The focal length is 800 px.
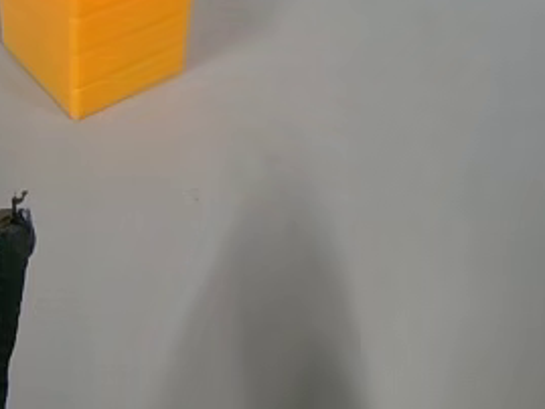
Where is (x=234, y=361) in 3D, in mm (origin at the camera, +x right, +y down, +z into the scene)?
(-7, 28, 145)

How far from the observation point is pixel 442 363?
152 mm

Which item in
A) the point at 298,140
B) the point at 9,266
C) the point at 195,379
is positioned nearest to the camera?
the point at 9,266

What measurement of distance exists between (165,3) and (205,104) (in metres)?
0.027

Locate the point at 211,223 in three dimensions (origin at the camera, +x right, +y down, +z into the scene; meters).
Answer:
(-0.013, 0.004, 0.165)

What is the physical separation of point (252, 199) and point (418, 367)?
4.9 centimetres

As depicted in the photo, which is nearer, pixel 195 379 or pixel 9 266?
pixel 9 266

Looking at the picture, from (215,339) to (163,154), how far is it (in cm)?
4.8

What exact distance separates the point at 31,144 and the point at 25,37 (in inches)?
1.02

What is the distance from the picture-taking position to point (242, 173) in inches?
6.93

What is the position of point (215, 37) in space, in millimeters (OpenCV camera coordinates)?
(-15, -44, 207)

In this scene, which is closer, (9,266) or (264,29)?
(9,266)

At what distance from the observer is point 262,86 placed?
19.7 centimetres

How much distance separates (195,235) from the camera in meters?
0.162

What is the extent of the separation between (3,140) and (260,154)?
57mm

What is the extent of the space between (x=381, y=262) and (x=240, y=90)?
0.192 feet

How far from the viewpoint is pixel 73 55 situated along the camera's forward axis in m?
0.165

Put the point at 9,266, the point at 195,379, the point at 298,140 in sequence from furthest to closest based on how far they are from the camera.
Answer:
the point at 298,140, the point at 195,379, the point at 9,266

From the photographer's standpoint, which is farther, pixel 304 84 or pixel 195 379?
pixel 304 84

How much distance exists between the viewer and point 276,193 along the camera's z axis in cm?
17.4

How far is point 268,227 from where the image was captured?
0.167 meters

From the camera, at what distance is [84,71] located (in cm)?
16.9

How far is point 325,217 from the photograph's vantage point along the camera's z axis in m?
0.171
